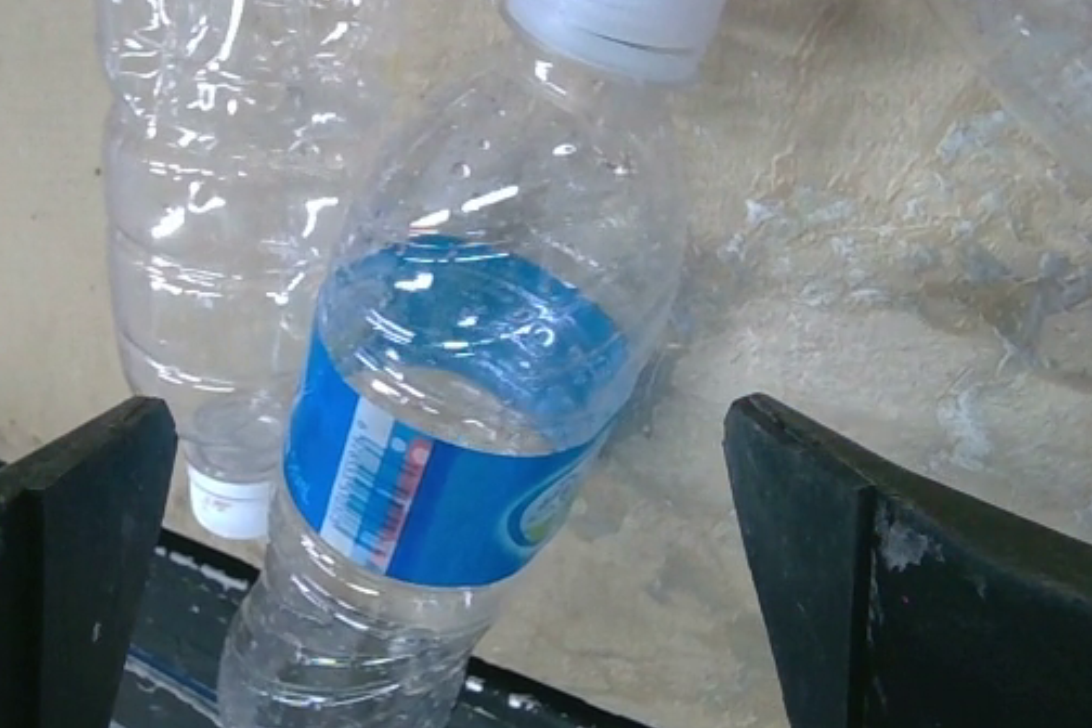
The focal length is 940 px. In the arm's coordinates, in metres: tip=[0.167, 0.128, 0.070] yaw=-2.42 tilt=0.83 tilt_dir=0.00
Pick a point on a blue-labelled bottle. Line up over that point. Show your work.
Blue-labelled bottle: at (505, 269)
Where the gripper would land: (462, 404)
Gap right in the picture ≈ 0.001 m
Gap up in the picture ≈ 0.021 m
Picture right, in the arm's axes = (cos(yaw), sin(yaw)) = (cos(-2.42), sin(-2.42)) = (-0.751, -0.661)
Picture up, in the arm's axes = (-sin(yaw), cos(yaw)) = (0.661, -0.751)
Move = gap right * picture right + gap up * picture up = 0.001 * (-0.751, -0.661) + 0.021 * (0.661, -0.751) = (0.013, -0.016) m
New position = tip + move = (0.167, 0.128) + (0.013, -0.016) = (0.180, 0.112) m
Distance to move = sqrt(0.013^2 + (-0.016)^2) = 0.021 m
Lined up before the move (within 0.02 m)? 0.021 >= 0.02, so no
